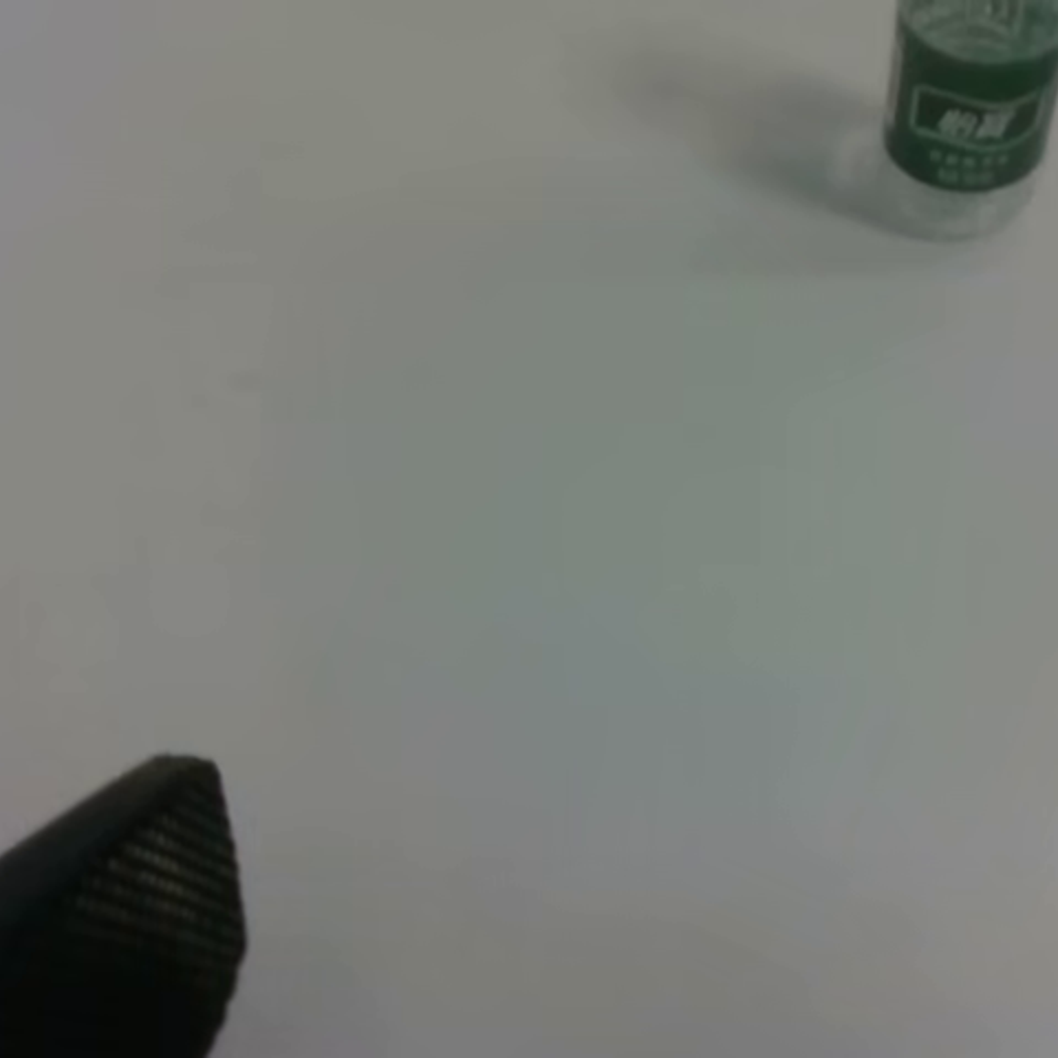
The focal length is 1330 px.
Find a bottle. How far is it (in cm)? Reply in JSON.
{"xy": [975, 78], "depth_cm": 41.6}
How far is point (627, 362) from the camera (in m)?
0.435
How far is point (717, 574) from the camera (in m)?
0.384
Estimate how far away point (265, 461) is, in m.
0.408
